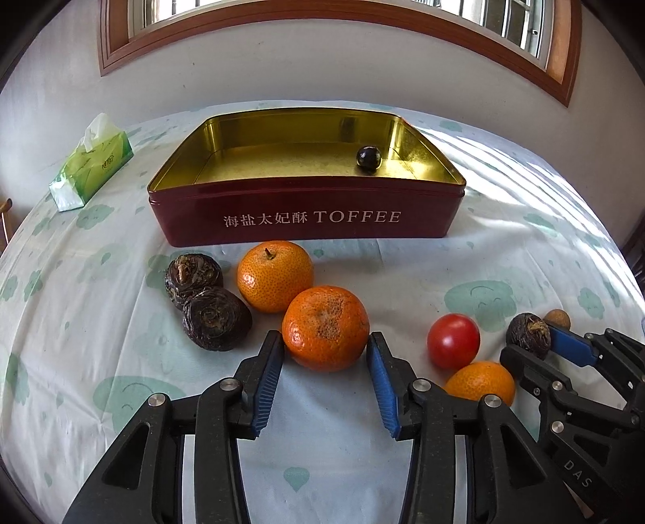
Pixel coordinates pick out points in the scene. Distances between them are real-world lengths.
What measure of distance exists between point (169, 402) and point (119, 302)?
0.396 feet

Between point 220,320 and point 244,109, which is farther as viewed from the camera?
point 244,109

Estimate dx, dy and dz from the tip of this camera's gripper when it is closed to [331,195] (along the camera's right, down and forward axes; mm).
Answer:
(5, -83, 20)

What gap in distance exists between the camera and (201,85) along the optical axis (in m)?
0.477

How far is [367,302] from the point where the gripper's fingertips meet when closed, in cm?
3.5

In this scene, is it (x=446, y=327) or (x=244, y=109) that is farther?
(x=244, y=109)

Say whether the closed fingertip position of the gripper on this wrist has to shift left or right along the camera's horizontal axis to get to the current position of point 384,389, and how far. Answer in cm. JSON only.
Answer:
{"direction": "right", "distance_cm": 2.3}

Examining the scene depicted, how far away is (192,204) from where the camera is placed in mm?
142

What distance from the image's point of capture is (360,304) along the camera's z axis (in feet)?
0.381

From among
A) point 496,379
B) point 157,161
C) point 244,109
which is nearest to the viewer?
point 496,379

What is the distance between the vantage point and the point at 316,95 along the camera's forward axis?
52.6 centimetres

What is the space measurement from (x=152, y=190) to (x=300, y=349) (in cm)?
15.0

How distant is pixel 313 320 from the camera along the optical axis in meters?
0.105

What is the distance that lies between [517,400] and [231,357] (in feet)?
0.574

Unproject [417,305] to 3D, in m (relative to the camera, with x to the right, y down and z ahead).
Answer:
(0.059, 0.021, 0.148)

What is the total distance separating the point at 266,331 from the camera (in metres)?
0.132

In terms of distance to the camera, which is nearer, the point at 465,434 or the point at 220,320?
the point at 465,434

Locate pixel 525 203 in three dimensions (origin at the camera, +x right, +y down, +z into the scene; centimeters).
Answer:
(28.2, -9.7, 25.3)

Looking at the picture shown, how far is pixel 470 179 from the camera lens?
26.6 cm

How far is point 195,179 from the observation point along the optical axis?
0.740ft

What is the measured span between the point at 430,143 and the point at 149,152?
404 millimetres

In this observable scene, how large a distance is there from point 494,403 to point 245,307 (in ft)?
0.397

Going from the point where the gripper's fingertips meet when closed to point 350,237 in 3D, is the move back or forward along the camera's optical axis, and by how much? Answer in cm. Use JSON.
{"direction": "forward", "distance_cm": 4.9}

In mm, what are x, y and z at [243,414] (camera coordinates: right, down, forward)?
(-25, 44, 66)

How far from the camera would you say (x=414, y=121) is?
40.2cm

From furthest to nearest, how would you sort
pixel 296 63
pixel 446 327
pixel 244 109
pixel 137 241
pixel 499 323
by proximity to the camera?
pixel 296 63 → pixel 244 109 → pixel 137 241 → pixel 499 323 → pixel 446 327

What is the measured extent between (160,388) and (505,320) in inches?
8.90
